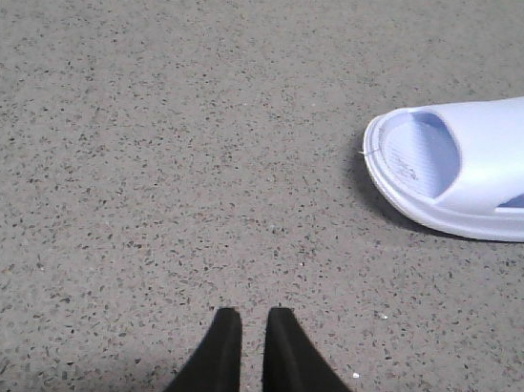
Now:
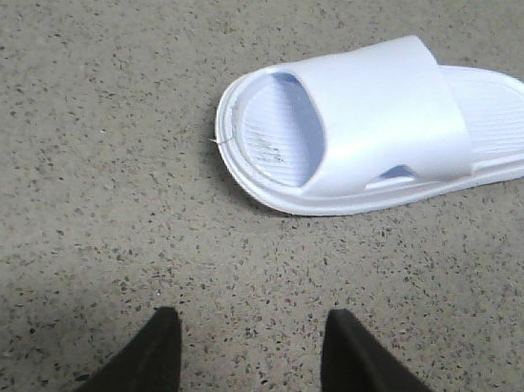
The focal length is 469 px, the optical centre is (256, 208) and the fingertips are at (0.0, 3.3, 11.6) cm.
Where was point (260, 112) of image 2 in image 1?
[400, 140]
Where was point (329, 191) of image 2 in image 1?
[460, 206]
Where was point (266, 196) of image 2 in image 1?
[402, 201]
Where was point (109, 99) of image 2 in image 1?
[276, 120]
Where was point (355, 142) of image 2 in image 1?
[489, 164]
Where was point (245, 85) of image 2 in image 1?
[391, 116]
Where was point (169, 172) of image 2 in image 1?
[317, 178]
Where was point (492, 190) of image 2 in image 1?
out of view
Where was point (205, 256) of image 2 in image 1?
[342, 246]
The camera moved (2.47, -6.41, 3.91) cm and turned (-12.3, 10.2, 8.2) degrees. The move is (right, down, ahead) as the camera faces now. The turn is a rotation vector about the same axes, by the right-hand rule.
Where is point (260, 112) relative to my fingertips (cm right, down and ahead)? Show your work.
Same point in image 1: (400, 140)
Lens distortion: small
Corrected for the turn = (400, 140) rotated by (12.3, -10.2, -8.2) degrees = (300, 22)
Disparity in y = 22 - 112 = -90 px
Pixels from centre = 22 - 208 = -186 px
Depth = (focal length * move down - pixels from centre * move ahead) / disparity = (469 * (-6.41) - (-186) * 3.91) / (-90) = (-3006.29 - (-727.26)) / (-90) = -2279.03 / (-90) = 25.3 cm
Right of the camera = (x - centre x) * depth / focal length = (260 - 256) * 25.3 / 469 = 0.2 cm
Down from the camera = (y - centre y) * depth / focal length = (112 - 208) * 25.3 / 469 = -5.2 cm
Offset = (right, down, depth) - fingertips = (0.2, -5.2, 25.3) - (0.0, 3.3, 11.6) = (0.2, -8.5, 13.7) cm
Is that point where the fingertips would close? no
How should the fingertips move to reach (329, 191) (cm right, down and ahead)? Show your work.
Same point in image 1: (460, 206)
Lens distortion: small
Corrected for the turn = (460, 206) rotated by (12.3, -10.2, -8.2) degrees = (362, 84)
Disparity in y = 84 - 191 = -107 px
Pixels from centre = 84 - 208 = -124 px
Depth = (focal length * move down - pixels from centre * move ahead) / disparity = (469 * (-6.41) - (-124) * 3.91) / (-107) = (-3006.29 - (-484.84)) / (-107) = -2521.45 / (-107) = 23.6 cm
Right of the camera = (x - centre x) * depth / focal length = (329 - 256) * 23.6 / 469 = 3.7 cm
Down from the camera = (y - centre y) * depth / focal length = (191 - 208) * 23.6 / 469 = -0.9 cm
Offset = (right, down, depth) - fingertips = (3.7, -0.9, 23.6) - (0.0, 3.3, 11.6) = (3.7, -4.2, 12.0) cm
Is that point where the fingertips would close? no
